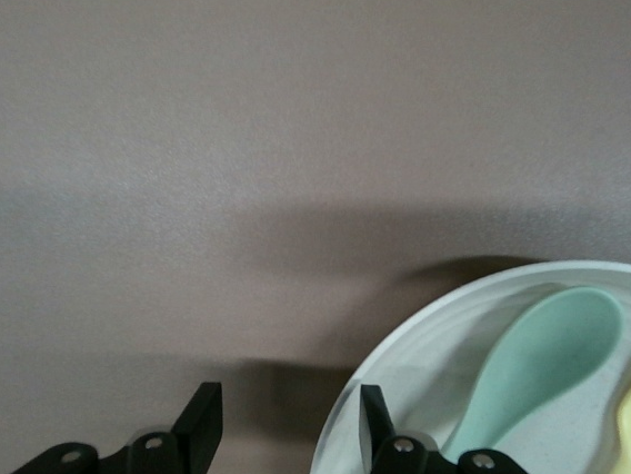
length estimate for the spoon at (566, 335): 2.7 in
